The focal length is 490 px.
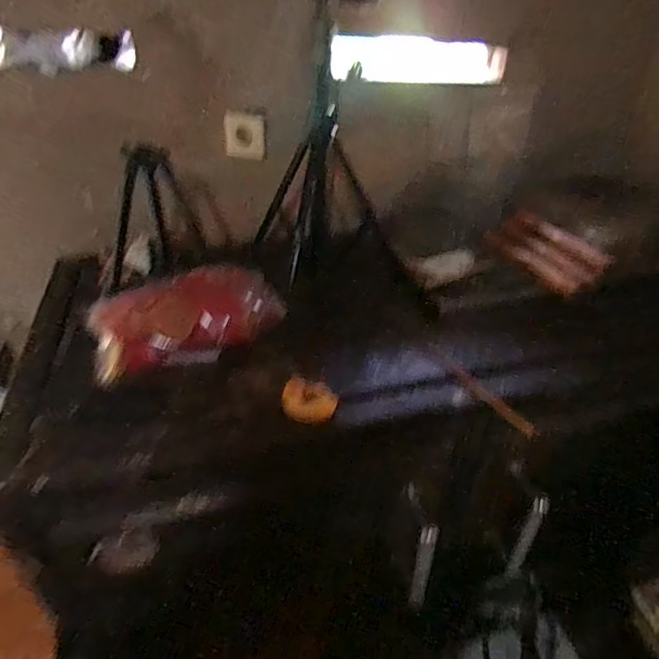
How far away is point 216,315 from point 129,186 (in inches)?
8.82

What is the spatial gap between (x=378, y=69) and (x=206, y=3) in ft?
1.165

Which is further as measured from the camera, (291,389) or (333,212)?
(333,212)

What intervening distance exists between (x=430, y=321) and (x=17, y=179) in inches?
35.31

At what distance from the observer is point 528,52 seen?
1082 millimetres

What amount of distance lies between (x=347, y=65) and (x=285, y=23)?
14.1 centimetres

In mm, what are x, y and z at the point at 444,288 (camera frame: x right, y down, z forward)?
(217, -75, 883)

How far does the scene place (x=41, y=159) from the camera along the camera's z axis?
1.058 meters

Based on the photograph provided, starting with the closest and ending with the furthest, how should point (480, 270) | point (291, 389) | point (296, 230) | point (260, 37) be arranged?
point (291, 389) < point (296, 230) < point (480, 270) < point (260, 37)

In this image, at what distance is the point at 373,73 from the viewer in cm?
106.1

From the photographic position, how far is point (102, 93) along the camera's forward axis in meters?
0.998

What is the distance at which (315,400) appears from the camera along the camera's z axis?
2.214 ft

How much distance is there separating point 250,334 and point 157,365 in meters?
0.145

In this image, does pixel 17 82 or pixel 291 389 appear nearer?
pixel 291 389

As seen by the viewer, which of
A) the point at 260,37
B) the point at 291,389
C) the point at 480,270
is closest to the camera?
the point at 291,389

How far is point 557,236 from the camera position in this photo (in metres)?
0.887

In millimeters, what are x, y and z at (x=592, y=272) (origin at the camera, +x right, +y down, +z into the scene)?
(467, -100, 817)

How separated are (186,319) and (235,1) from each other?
0.642 m

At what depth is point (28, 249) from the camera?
1178mm

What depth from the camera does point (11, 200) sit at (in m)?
1.110

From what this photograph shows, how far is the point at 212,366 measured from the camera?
0.783m

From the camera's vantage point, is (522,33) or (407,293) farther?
(522,33)

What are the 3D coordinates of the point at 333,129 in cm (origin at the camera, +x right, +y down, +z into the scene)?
(1.2, -31.3, 77.8)
